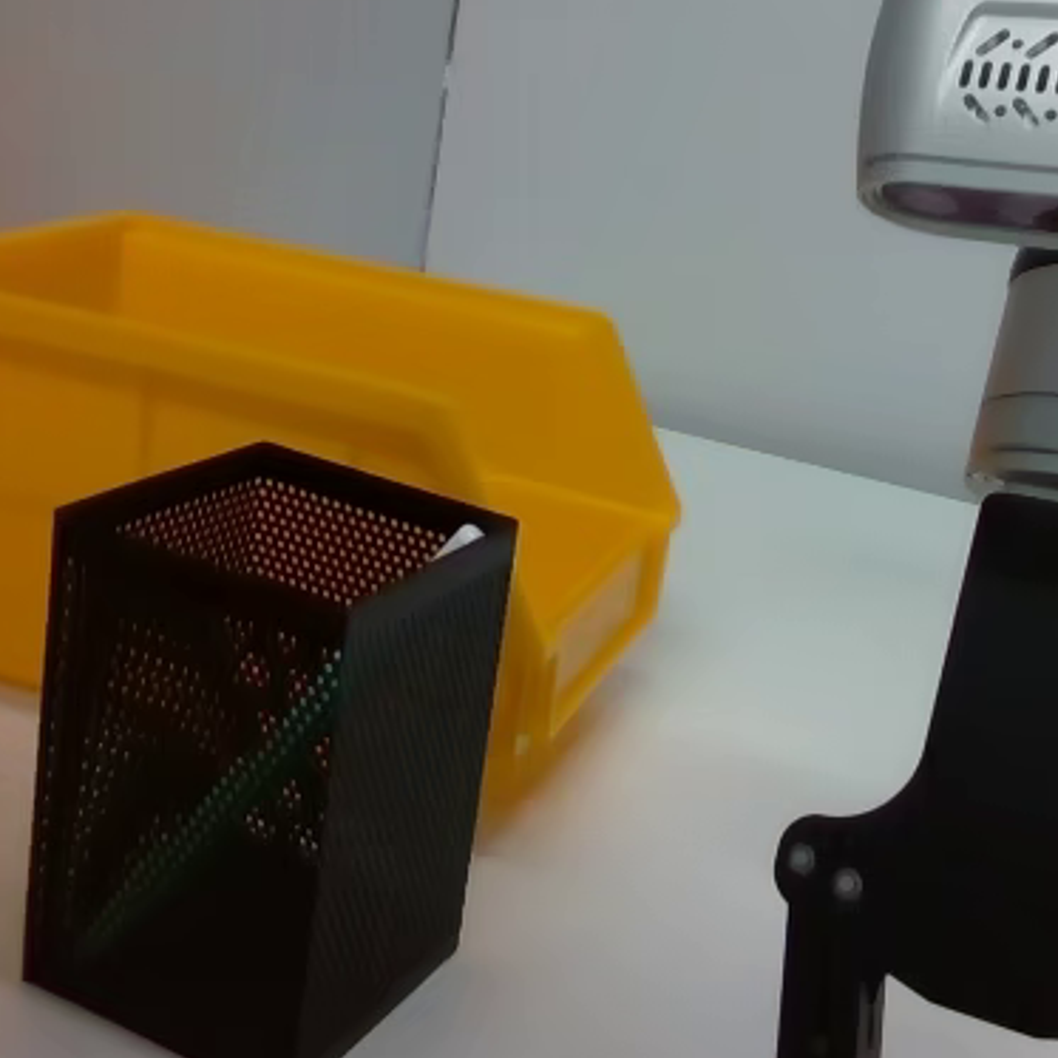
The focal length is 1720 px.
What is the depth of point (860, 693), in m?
0.601
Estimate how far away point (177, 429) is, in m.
0.466
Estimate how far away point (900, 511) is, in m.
0.817
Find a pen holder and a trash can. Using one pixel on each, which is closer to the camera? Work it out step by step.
Pen holder: pixel (270, 764), depth ≈ 33.9 cm
Trash can: pixel (242, 395), depth ≈ 45.5 cm
Comparison: 33.9 < 45.5
Closer to the camera: pen holder
